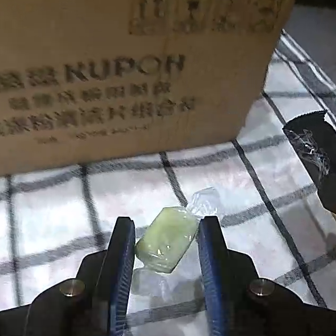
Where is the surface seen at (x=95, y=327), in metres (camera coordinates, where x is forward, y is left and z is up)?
(0.074, 0.018, -0.040)

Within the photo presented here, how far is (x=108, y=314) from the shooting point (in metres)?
0.077

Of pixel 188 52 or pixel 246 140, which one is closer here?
pixel 188 52

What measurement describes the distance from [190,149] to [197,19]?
0.118 meters

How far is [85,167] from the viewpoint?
229 mm

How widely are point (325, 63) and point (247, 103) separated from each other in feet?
5.973

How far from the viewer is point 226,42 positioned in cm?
16.6

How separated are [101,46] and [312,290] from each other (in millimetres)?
197

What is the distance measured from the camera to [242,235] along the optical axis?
0.214m

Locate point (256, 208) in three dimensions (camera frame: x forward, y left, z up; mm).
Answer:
(227, -63, -29)

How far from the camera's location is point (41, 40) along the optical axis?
0.134m

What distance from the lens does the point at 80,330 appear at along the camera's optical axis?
7.2 centimetres

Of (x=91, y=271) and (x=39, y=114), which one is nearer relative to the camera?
(x=91, y=271)

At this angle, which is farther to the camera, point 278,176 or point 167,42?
point 278,176

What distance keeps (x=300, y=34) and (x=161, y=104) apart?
2.061 m

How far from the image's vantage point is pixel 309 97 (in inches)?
12.16

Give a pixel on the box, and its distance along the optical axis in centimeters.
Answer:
(74, 38), 13.8 centimeters

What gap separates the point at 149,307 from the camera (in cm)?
17.9
